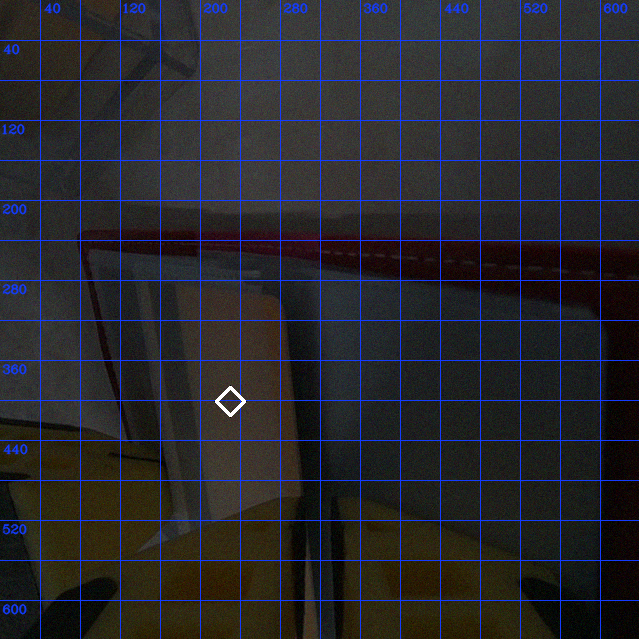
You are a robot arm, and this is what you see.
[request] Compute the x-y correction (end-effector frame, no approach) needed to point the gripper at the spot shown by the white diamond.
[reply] 1.9 cm to the left and 1.0 cm up
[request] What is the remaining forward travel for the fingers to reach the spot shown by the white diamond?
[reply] 2.4 cm
